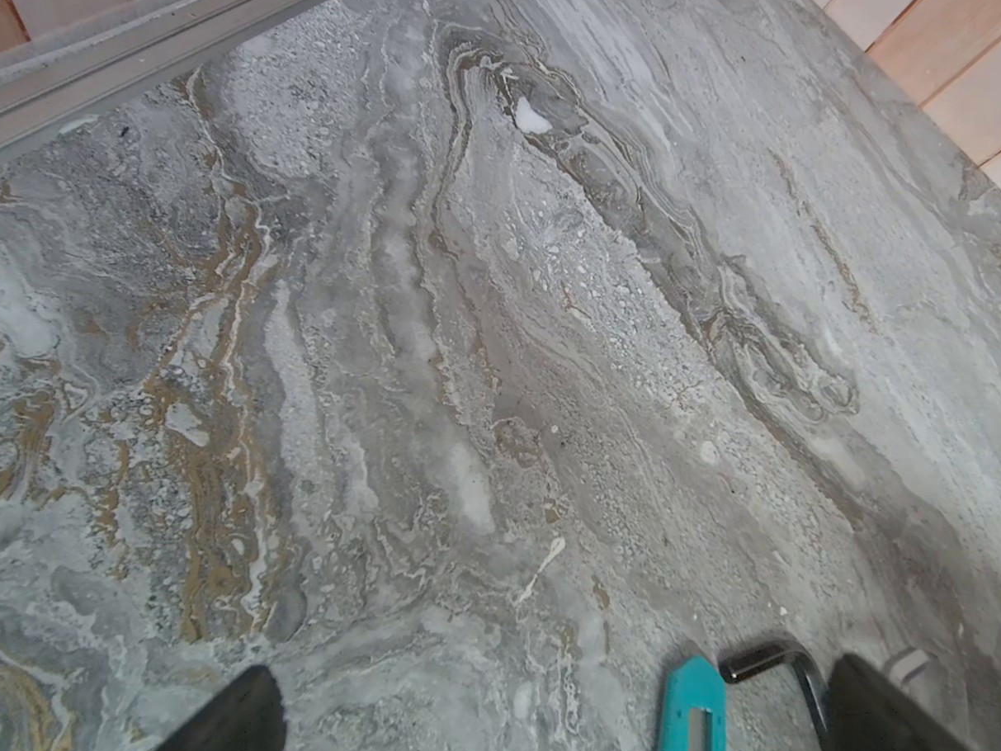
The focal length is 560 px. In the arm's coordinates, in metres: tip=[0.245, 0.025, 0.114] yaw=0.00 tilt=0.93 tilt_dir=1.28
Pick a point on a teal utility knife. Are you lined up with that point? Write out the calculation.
Teal utility knife: pixel (691, 748)
Where the gripper would land, going straight down: (429, 666)
Gap right in the image ≈ 0.097 m
Gap up in the image ≈ -0.028 m
Image right, in the arm's axes = (cos(yaw), sin(yaw)) = (cos(0.00), sin(0.00)) = (1.000, 0.000)
Image up, in the arm's axes = (-sin(yaw), cos(yaw)) = (0.000, 1.000)
Move = gap right × image right + gap up × image up = 0.097 × (1.000, 0.000) + (-0.028) × (0.000, 1.000) = (0.097, -0.028) m
Goal = tip + move = (0.245, 0.025) + (0.097, -0.028) = (0.342, -0.003) m
Length of the move = √(0.097² + (-0.028)²) = 0.101 m
Lined up (within 0.02 m)? 0.101 ≥ 0.02, so no
